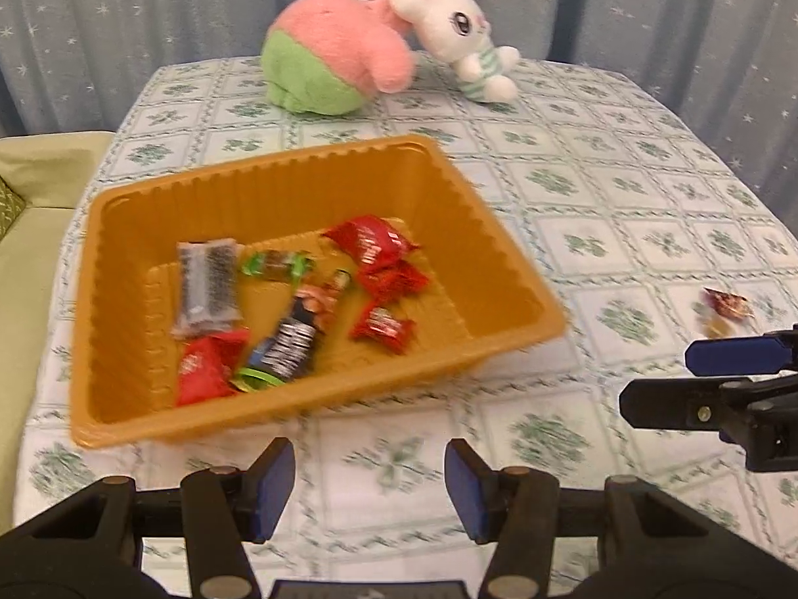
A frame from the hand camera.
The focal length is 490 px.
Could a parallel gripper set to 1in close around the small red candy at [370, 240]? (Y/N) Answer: N
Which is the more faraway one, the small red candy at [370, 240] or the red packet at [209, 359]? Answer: small red candy
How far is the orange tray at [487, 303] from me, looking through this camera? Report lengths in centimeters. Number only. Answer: 31.8
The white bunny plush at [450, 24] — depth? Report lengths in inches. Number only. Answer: 18.1
